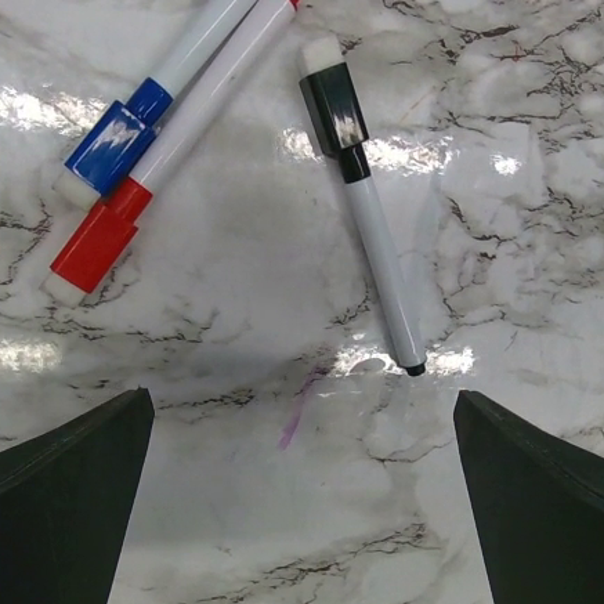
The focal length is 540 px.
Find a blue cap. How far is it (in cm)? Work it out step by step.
Location: (108, 152)
Endpoints: (85, 181), (161, 87)
Size in pixels = √((161 − 85)² + (181 − 87)²) = 121 px
True size ≈ 3.3 cm
Distance from the camera = focal length × true size / size in pixels = 540 × 3.3 / 121 = 14.7 cm
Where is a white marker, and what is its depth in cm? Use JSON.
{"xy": [326, 83], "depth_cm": 15.6}
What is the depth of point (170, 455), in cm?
18.4
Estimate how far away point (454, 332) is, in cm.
20.2
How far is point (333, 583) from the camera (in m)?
0.22
